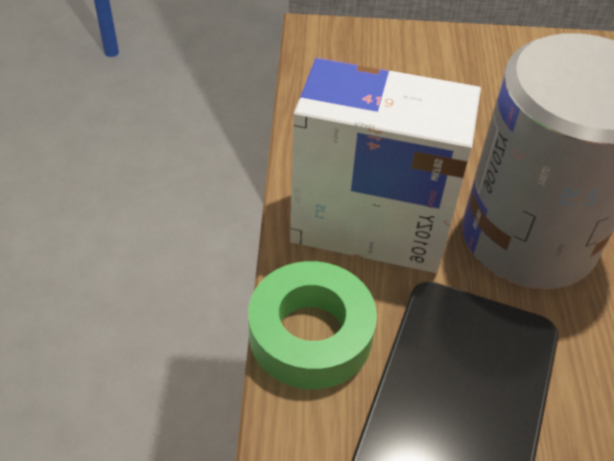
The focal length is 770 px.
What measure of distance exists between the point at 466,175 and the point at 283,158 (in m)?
0.108

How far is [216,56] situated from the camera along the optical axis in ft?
4.894

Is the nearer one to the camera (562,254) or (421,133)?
(421,133)

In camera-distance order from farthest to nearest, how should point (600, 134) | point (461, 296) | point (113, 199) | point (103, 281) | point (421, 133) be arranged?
1. point (113, 199)
2. point (103, 281)
3. point (461, 296)
4. point (421, 133)
5. point (600, 134)

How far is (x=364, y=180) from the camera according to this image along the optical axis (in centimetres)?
36.5

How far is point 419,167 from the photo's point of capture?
35.0 cm

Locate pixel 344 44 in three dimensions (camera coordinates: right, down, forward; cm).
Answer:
(2.6, -12.7, 52.9)

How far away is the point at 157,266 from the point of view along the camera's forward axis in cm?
115.8

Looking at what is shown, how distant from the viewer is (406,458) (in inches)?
12.94

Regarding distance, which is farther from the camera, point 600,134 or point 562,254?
point 562,254

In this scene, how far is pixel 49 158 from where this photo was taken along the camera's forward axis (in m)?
1.296

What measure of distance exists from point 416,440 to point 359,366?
45 mm

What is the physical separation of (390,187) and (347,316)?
0.210ft

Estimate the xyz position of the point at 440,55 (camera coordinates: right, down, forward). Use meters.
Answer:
(0.091, -0.119, 0.525)

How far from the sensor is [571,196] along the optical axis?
0.342 metres

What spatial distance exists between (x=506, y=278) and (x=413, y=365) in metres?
0.075

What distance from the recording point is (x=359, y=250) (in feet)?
1.326
